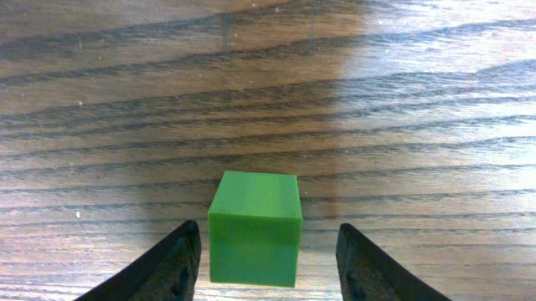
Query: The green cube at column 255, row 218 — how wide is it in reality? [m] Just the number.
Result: 0.026
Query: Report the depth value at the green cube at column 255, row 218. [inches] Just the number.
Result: 3.0
